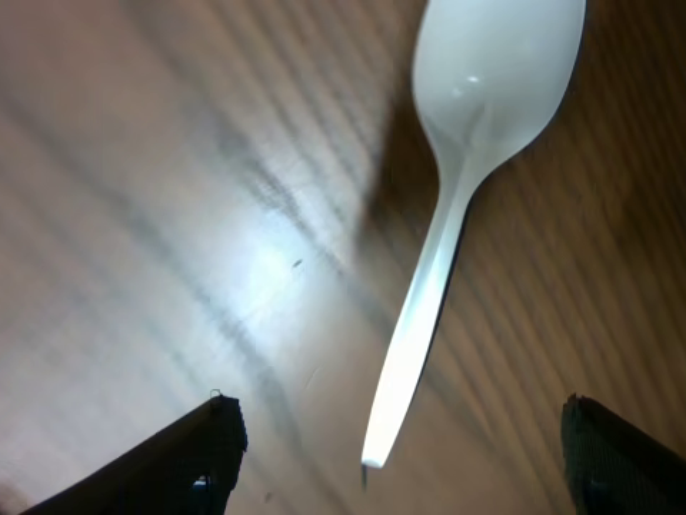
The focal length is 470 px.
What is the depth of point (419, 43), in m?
0.11
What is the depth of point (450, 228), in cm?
12.8
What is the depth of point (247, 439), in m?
0.17
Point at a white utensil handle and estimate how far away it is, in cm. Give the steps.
Position in the image: (413, 334)
Edges: (399, 318), (433, 329)
Size in the image = √((433 - 399)² + (329 - 318)²) = 36 px
True size ≈ 1.1 cm
Depth = focal length × true size / size in the image = 470 × 1.1 / 36 = 14.4 cm
